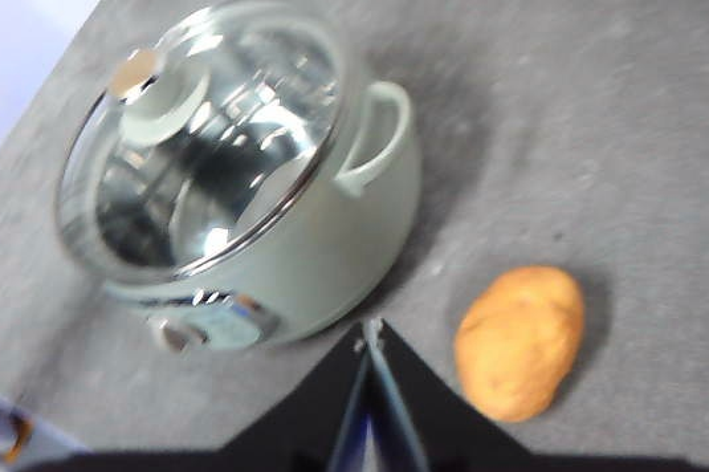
Question: Horizontal and vertical move so the jaws point at the potato seen at (520, 340)? No need to be exact.
Answer: 82 mm right, 106 mm down

Question: Tell me how much farther the gripper must advance to line up with the potato seen at (520, 340). No need to be exact.
Answer: 164 mm

